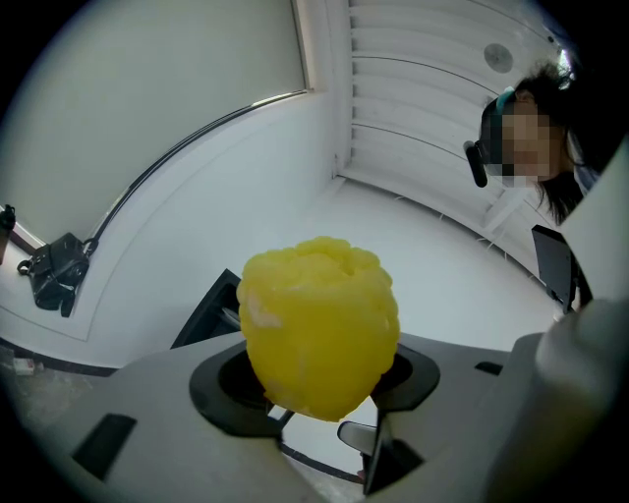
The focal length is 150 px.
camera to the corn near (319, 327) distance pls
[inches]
2.3 inches.

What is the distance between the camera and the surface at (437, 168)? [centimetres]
114.0 centimetres.

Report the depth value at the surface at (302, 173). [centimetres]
122.2 centimetres.

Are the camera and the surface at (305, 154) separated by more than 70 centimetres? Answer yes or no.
Yes.

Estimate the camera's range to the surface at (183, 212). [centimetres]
56.4 centimetres.

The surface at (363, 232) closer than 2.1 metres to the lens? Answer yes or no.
Yes.

